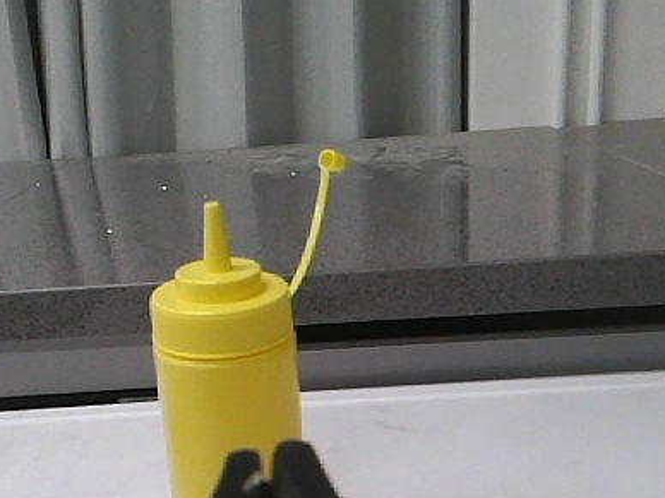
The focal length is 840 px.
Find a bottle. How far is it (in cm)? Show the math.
Position in the image: (223, 317)
Edge pixels: (152, 327), (296, 351)
Size in pixels = √((296 - 152)² + (351 - 327)²) = 146 px
Real size ≈ 6.4 cm
Distance = focal length · real size / size in pixels = 840 · 6.4 / 146 = 36.8 cm
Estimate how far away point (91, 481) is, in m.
0.55
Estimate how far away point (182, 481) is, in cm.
38.0
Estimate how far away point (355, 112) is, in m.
1.21
